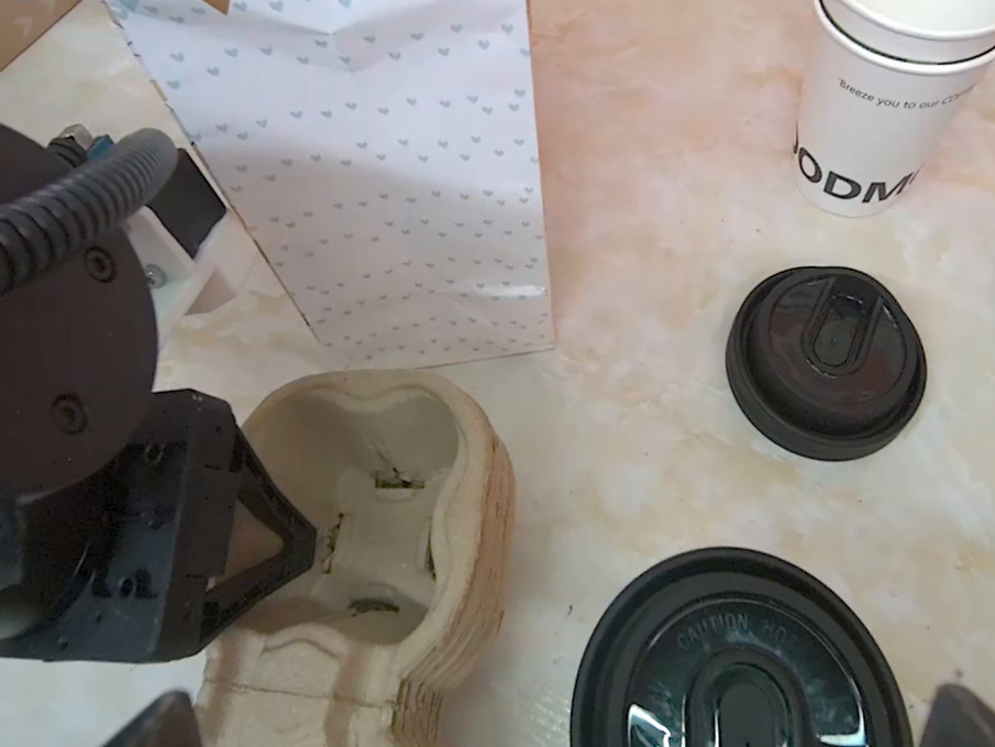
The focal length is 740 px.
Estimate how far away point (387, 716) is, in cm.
21.2
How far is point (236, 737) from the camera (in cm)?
21.6
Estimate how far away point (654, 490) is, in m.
0.339
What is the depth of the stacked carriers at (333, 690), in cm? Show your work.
True span ≈ 7.4 cm
Edges: (203, 671), (443, 706)
Span in pixels = √((443 − 203)² + (706 − 671)²) = 243 px
Distance = focal length × true span ÷ span in pixels = 740 × 7.4 ÷ 243 = 22.5 cm
